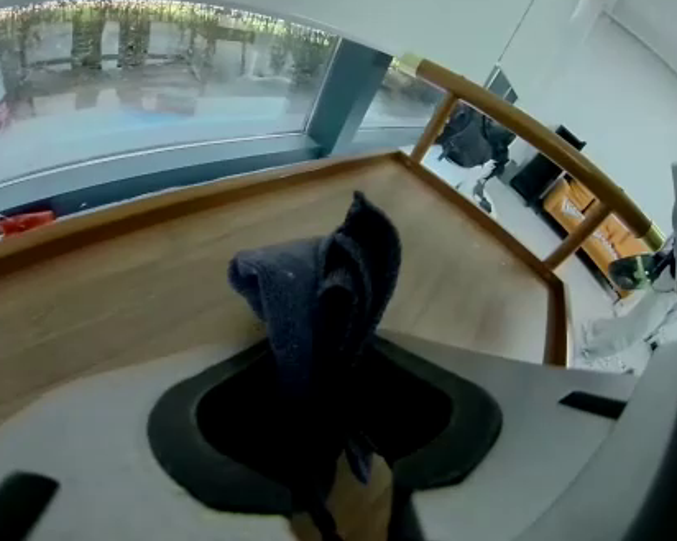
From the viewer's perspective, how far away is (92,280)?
0.320 ft

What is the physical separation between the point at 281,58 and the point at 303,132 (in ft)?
0.792

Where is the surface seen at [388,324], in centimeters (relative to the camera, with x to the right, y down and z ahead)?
(3.2, 3.6, 16.4)

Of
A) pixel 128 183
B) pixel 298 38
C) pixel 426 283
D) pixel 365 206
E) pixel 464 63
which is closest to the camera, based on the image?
pixel 365 206

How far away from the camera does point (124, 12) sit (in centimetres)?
18.9

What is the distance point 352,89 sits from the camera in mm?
516

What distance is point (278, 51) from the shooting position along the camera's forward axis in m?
0.431

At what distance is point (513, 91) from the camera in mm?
1380

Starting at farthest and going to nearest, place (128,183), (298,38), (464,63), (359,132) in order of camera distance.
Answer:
1. (359,132)
2. (464,63)
3. (298,38)
4. (128,183)

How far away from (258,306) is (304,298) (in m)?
0.022

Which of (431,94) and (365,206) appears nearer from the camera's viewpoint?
(365,206)

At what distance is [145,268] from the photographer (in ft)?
0.379

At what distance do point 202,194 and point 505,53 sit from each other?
1425 mm

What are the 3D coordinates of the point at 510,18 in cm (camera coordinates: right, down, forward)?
(72.0, -91.6, 54.8)

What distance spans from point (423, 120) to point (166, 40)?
1.308 meters

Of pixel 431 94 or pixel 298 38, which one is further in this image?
pixel 431 94

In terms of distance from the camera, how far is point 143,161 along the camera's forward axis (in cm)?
38.2

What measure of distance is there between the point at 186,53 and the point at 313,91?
36.5 centimetres

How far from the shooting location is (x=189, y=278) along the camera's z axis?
126 mm

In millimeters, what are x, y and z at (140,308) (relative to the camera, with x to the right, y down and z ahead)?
(-97, 24, 105)

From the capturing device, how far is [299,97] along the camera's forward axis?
0.583m

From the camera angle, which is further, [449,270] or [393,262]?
[449,270]

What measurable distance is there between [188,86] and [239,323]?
22.20 inches
